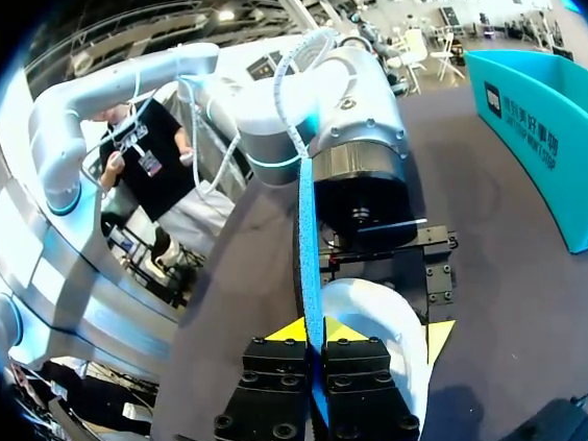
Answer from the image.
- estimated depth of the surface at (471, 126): 28.9cm
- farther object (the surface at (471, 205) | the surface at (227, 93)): The surface at (227, 93)
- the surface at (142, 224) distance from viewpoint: 240.4cm
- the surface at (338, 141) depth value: 19.4cm
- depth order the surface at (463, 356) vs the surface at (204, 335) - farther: The surface at (204, 335)
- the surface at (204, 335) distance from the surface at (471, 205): 44.9cm
